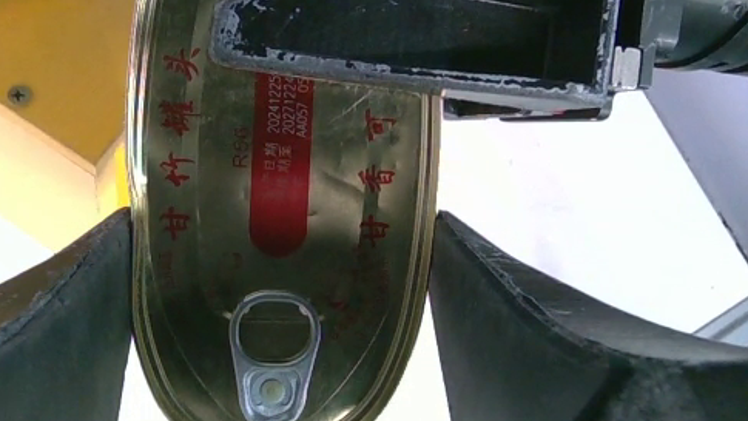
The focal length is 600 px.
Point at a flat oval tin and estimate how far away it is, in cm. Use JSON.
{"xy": [281, 242], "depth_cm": 13.7}
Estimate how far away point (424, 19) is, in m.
0.130
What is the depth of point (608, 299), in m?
0.649
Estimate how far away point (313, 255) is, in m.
0.137
